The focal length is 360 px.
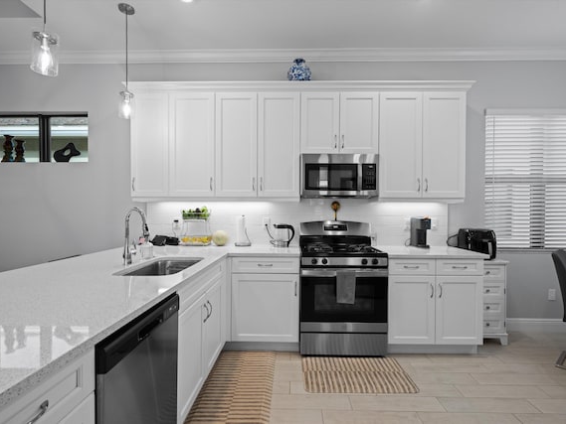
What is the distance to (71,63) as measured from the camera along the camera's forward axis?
3.86m

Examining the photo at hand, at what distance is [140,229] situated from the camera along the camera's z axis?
391cm

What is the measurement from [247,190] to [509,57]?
3093 millimetres

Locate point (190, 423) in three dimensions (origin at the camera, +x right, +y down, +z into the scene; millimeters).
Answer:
(-564, 1293, 2193)

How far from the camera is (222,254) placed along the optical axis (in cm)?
301

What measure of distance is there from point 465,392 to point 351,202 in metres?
1.95

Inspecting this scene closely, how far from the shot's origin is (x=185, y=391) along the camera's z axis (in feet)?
6.58

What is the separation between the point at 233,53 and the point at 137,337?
3.24 m

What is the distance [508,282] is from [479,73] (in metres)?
2.25

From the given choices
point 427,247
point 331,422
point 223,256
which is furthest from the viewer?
point 427,247

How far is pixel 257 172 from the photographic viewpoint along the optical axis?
3.49 m

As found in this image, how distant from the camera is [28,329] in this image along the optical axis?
3.66 feet

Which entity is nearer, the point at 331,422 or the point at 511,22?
the point at 331,422

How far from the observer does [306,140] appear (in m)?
3.48

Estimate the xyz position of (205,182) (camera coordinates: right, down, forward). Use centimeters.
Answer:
(-76, -29, 351)

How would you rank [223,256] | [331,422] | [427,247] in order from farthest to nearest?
1. [427,247]
2. [223,256]
3. [331,422]

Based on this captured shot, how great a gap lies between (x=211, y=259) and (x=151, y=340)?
3.89 feet

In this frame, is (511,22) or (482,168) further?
(482,168)

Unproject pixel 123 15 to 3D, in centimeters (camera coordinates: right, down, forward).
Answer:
(-139, -172, 314)

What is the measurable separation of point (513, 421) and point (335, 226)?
2.10 meters

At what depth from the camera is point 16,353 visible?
3.06 feet

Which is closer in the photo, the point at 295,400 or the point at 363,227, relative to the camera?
the point at 295,400

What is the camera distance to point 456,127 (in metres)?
3.40
